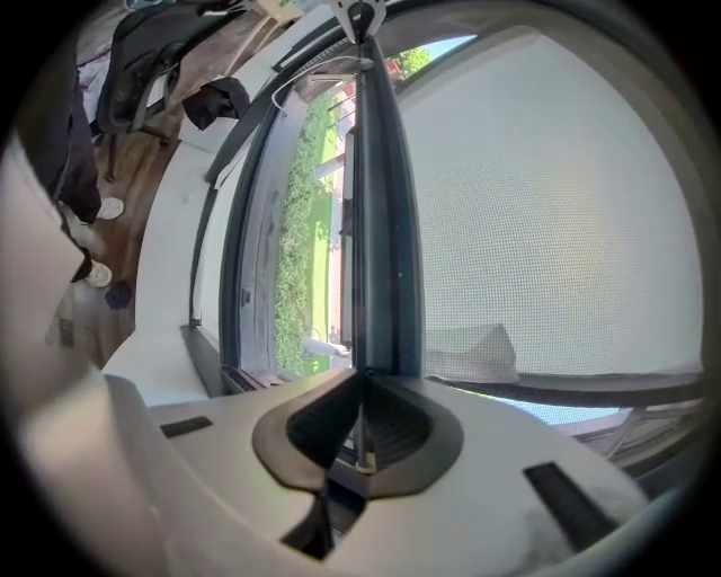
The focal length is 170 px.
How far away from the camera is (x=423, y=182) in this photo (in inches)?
13.33

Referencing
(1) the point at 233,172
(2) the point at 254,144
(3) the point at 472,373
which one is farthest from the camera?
(1) the point at 233,172

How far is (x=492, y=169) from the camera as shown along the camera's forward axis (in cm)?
22.7

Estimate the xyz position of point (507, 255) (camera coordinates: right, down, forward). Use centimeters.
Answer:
(23.0, -4.5, 21.8)

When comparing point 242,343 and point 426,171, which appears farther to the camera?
point 426,171

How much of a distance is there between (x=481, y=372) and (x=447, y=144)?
441 millimetres

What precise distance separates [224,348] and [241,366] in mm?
43

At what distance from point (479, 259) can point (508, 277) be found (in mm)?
57

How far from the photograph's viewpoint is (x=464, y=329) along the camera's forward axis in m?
0.259

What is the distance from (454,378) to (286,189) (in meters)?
0.530

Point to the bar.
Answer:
(377,224)

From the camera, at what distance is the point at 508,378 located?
0.170 meters

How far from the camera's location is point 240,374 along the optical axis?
0.221 meters

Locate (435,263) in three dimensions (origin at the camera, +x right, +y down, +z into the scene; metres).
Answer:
(0.143, -0.040, 0.315)

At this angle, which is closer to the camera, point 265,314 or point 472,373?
point 472,373

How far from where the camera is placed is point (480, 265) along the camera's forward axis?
25.1 centimetres

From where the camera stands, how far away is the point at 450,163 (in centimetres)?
28.9

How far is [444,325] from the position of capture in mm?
288
